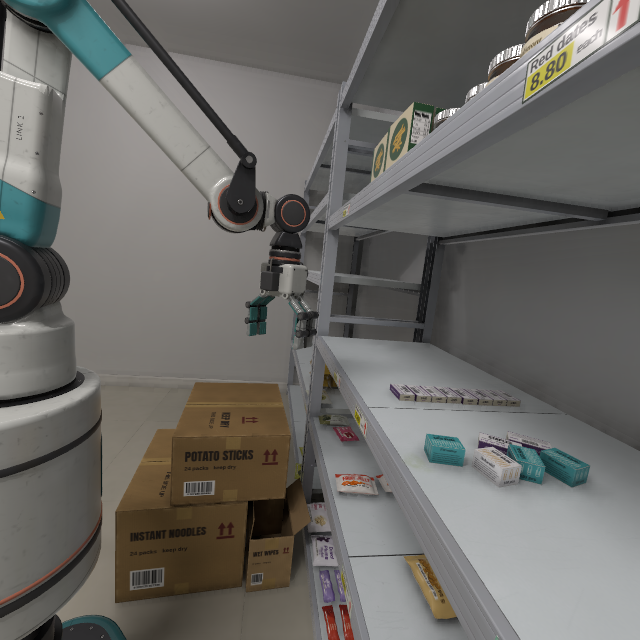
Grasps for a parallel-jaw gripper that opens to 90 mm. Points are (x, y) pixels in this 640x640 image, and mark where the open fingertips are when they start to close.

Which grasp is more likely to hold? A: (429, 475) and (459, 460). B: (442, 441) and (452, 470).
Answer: B

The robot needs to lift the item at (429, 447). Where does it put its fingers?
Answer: [[425, 460], [466, 455]]

